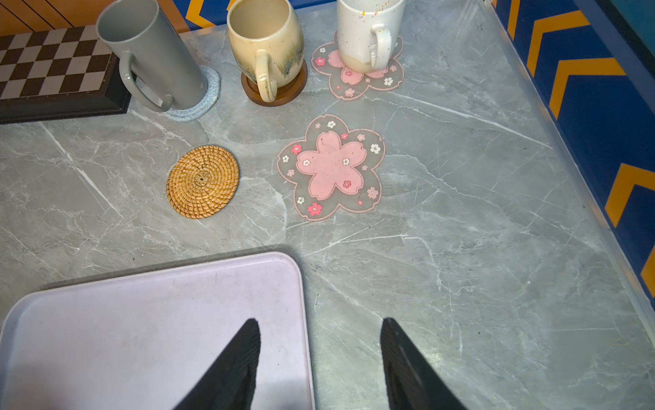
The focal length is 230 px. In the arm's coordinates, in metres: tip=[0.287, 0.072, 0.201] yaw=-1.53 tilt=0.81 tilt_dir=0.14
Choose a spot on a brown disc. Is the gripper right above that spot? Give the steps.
Brown disc: pixel (203, 177)
Where the gripper would land: (338, 303)
Gap right in the image ≈ -0.193 m
Gap up in the image ≈ 0.158 m
Image right, in the arm's axes = (cos(yaw), sin(yaw)) = (cos(-1.53), sin(-1.53)) = (0.041, -0.999)
Image up, in the arm's axes = (-sin(yaw), cos(yaw)) = (0.999, 0.041)
Move = gap right × image right + gap up × image up = -0.193 × (0.041, -0.999) + 0.158 × (0.999, 0.041) = (0.150, 0.199) m
Goal = tip + move = (0.287, 0.072) + (0.150, 0.199) = (0.437, 0.271) m
Length of the move = √(0.150² + 0.199²) = 0.249 m
Lined up (within 0.02 m)? 0.249 ≥ 0.02, so no
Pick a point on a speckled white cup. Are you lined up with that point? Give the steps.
Speckled white cup: pixel (367, 19)
Where the gripper would land: (338, 303)
Gap right in the image ≈ 0.046 m
Gap up in the image ≈ 0.306 m
Image right, in the arm's axes = (cos(yaw), sin(yaw)) = (cos(-1.53), sin(-1.53)) = (0.041, -0.999)
Image up, in the arm's axes = (-sin(yaw), cos(yaw)) = (0.999, 0.041)
Move = gap right × image right + gap up × image up = 0.046 × (0.041, -0.999) + 0.306 × (0.999, 0.041) = (0.308, -0.033) m
Goal = tip + move = (0.287, 0.072) + (0.308, -0.033) = (0.595, 0.039) m
Length of the move = √(0.308² + (-0.033)²) = 0.310 m
Lined up (within 0.02 m)? 0.310 ≥ 0.02, so no
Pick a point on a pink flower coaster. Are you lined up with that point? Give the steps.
Pink flower coaster: pixel (331, 163)
Where the gripper would land: (338, 303)
Gap right in the image ≈ -0.007 m
Gap up in the image ≈ 0.173 m
Image right, in the arm's axes = (cos(yaw), sin(yaw)) = (cos(-1.53), sin(-1.53)) = (0.041, -0.999)
Image up, in the arm's axes = (-sin(yaw), cos(yaw)) = (0.999, 0.041)
Move = gap right × image right + gap up × image up = -0.007 × (0.041, -0.999) + 0.173 × (0.999, 0.041) = (0.173, 0.014) m
Goal = tip + move = (0.287, 0.072) + (0.173, 0.014) = (0.460, 0.086) m
Length of the move = √(0.173² + 0.014²) = 0.174 m
Lined up (within 0.02 m)? 0.174 ≥ 0.02, so no
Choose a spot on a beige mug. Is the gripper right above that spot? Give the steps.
Beige mug: pixel (267, 41)
Where the gripper would land: (338, 303)
Gap right in the image ≈ -0.078 m
Gap up in the image ≈ 0.282 m
Image right, in the arm's axes = (cos(yaw), sin(yaw)) = (cos(-1.53), sin(-1.53)) = (0.041, -0.999)
Image up, in the arm's axes = (-sin(yaw), cos(yaw)) = (0.999, 0.041)
Move = gap right × image right + gap up × image up = -0.078 × (0.041, -0.999) + 0.282 × (0.999, 0.041) = (0.279, 0.089) m
Goal = tip + move = (0.287, 0.072) + (0.279, 0.089) = (0.566, 0.161) m
Length of the move = √(0.279² + 0.089²) = 0.293 m
Lined up (within 0.02 m)? 0.293 ≥ 0.02, so no
